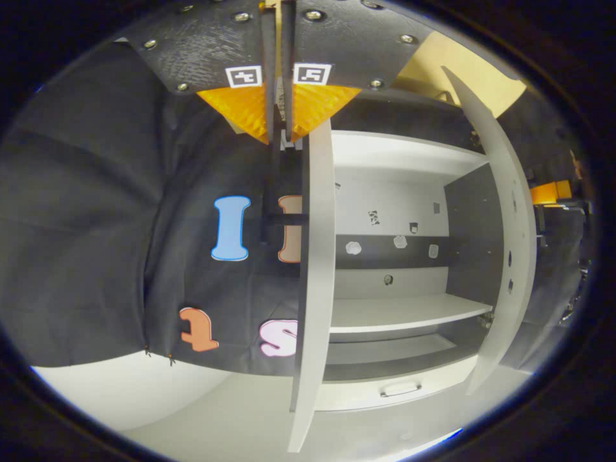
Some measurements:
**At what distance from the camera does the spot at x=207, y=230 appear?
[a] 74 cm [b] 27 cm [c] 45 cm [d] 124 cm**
[a] 74 cm

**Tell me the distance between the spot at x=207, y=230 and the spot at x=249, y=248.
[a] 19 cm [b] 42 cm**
[a] 19 cm

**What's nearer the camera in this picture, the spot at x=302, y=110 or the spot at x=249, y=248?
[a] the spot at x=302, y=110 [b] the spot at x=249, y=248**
[a] the spot at x=302, y=110

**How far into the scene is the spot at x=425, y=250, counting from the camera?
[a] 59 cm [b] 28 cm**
[a] 59 cm

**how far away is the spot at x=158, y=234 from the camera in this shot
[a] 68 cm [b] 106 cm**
[a] 68 cm

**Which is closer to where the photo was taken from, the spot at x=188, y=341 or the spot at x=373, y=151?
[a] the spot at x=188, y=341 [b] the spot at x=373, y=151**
[b] the spot at x=373, y=151

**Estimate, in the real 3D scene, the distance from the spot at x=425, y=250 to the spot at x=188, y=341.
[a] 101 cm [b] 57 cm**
[a] 101 cm

